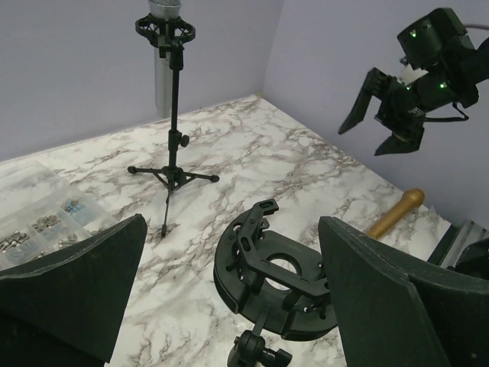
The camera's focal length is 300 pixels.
> If the gripper were to line up with the empty black shock mount at column 282, row 269, would it shift left or right?
Right
> How far forward, along the gripper's axis, is the empty black shock mount at column 282, row 269 from the tips of the jaws?
Approx. 0.5cm
